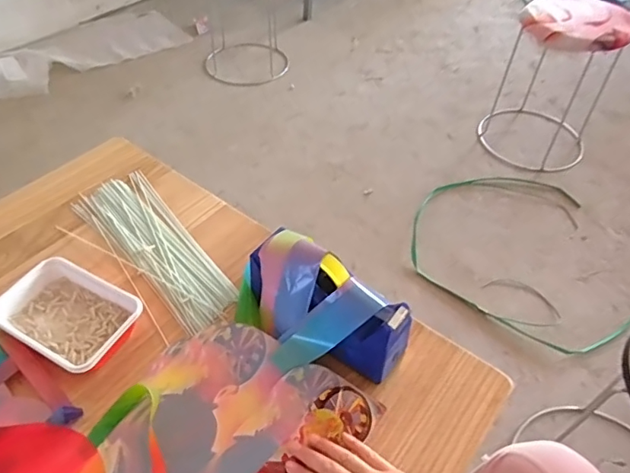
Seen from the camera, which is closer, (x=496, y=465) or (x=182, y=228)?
(x=496, y=465)

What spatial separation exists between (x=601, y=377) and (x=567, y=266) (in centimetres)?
34.9

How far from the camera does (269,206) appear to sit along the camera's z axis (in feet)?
4.987

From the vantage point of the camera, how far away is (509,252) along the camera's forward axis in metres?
1.449

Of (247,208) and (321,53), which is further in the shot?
(321,53)

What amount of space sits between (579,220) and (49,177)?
142.0cm

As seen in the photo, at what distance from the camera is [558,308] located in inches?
50.97

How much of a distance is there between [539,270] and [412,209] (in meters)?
0.394

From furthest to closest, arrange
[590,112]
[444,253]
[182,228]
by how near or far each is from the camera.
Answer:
[590,112] > [444,253] > [182,228]

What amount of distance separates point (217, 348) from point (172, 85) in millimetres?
1561

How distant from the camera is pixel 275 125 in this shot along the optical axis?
1774 millimetres

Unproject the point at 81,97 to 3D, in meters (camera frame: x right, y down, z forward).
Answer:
(-0.887, -0.528, 1.871)

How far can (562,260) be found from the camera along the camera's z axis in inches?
56.38

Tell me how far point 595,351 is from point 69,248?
3.766 feet

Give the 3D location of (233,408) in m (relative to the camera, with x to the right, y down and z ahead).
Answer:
(-0.093, 0.197, 0.572)

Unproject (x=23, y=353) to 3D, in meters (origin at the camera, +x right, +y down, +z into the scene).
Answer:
(-0.345, 0.138, 0.580)

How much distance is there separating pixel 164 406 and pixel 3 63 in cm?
184.2

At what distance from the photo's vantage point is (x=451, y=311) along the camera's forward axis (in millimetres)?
1288

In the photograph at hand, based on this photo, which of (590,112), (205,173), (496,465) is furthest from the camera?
(590,112)

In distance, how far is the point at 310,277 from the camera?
57.5 centimetres

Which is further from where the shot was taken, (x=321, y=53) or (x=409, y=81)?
(x=321, y=53)

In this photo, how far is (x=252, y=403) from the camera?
0.578m

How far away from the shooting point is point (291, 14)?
2440mm
